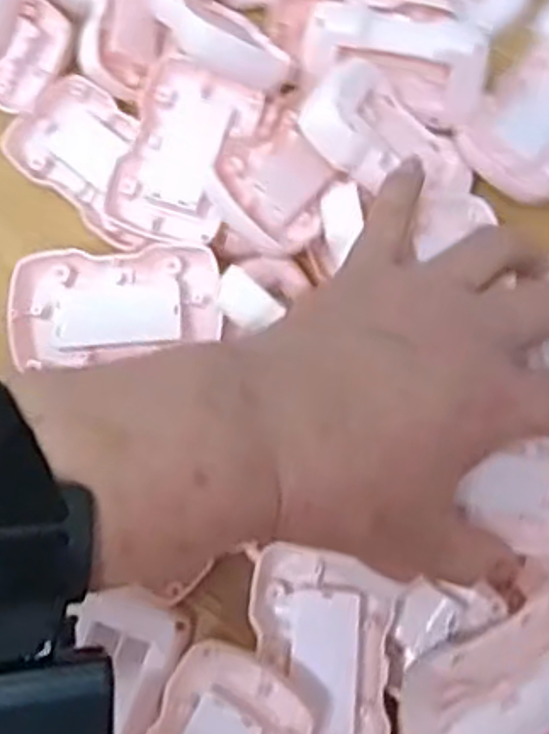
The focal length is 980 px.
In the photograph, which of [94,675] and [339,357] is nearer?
[94,675]

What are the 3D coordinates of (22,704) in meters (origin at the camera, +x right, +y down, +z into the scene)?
(-0.066, 0.087, 0.273)

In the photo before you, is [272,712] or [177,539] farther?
[272,712]

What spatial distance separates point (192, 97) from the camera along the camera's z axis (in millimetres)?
447

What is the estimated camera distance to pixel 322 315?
323mm

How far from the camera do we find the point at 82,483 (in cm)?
26.1

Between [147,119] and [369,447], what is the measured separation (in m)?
0.212

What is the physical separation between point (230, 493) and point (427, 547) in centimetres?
9.2

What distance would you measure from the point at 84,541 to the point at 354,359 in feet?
0.338

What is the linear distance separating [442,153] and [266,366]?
193 millimetres

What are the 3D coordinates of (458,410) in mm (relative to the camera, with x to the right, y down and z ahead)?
(59, 14, 318)

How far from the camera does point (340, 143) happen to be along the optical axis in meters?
0.416

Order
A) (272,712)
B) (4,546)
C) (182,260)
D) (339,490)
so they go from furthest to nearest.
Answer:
(182,260)
(272,712)
(339,490)
(4,546)

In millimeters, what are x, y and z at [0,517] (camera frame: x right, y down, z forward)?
(-67, 36, 249)

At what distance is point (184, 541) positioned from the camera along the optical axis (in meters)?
0.278

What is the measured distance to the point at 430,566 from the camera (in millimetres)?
351

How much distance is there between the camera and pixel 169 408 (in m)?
0.279

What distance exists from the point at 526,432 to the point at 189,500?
0.122m

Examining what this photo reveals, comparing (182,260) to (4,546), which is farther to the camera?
(182,260)

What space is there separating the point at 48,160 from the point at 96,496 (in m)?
0.247

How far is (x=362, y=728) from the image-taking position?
38.9 cm

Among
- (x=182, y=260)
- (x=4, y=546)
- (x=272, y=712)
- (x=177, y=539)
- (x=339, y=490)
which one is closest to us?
(x=4, y=546)

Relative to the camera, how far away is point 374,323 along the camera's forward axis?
1.060 feet
